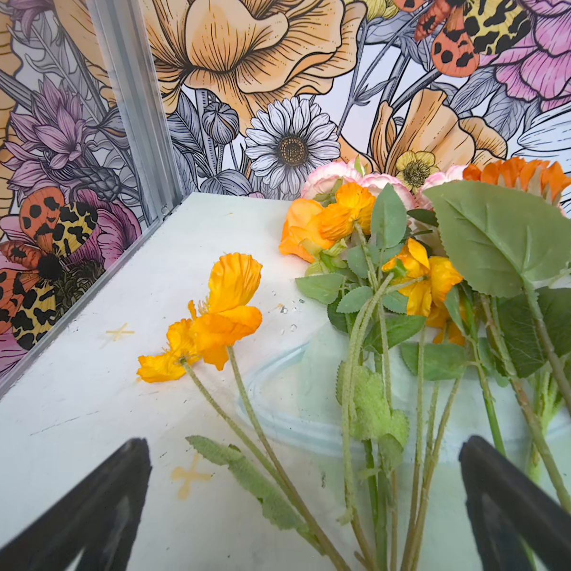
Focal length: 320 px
Prompt: What's the depth to the smooth stem at column 325, row 542?
Response: 0.146 m

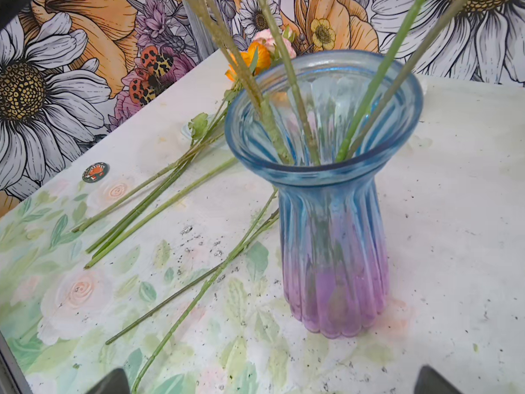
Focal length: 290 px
Prompt: What's the depth to the smooth stem at column 389, row 93?
Response: 0.149 m

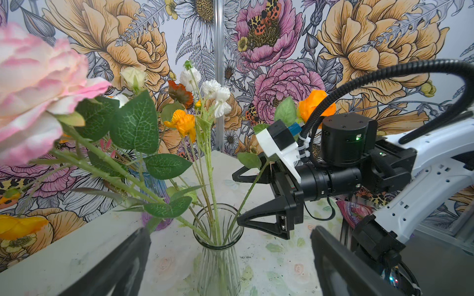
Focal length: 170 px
Prompt: What's the depth to the thick green stem at column 259, row 176?
Response: 0.321 m

